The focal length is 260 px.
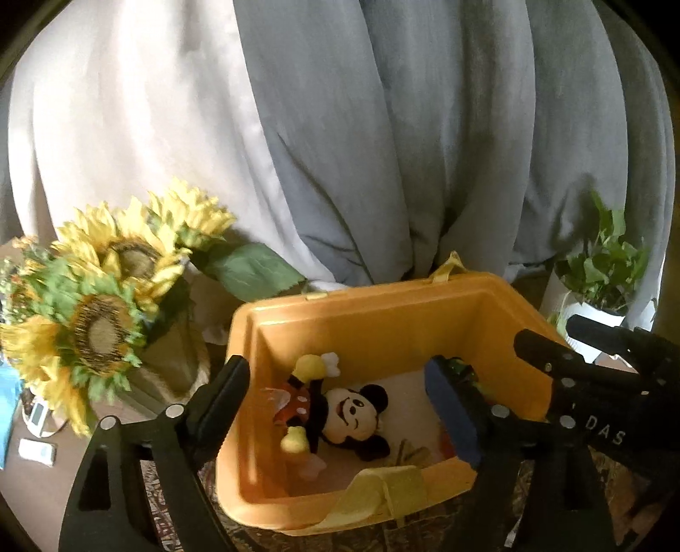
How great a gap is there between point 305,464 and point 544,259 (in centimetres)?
48.9

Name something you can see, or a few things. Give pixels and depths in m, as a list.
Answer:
- Mickey Mouse plush [340, 411]: 0.226 m
- orange bin [382, 322]: 0.263 m

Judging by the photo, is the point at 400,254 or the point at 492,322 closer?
the point at 492,322

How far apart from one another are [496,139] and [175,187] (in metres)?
0.339

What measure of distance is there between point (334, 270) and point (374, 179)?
0.612 ft

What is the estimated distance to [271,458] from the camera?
162 mm

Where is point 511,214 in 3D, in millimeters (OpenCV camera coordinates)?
(217, -93, 264)

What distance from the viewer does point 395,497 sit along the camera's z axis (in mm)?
92

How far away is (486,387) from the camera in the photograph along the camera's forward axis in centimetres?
27.5

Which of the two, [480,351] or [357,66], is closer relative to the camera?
[357,66]

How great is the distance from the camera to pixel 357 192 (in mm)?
272

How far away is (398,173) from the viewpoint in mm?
256

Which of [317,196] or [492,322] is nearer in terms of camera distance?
[492,322]

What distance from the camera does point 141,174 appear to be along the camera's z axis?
23.9 centimetres

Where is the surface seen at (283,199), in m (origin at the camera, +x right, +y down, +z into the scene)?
(-0.076, -0.125, 0.347)

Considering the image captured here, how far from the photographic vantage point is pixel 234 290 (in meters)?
0.226

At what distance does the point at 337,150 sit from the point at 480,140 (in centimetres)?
16.4

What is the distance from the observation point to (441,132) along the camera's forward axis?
0.806ft
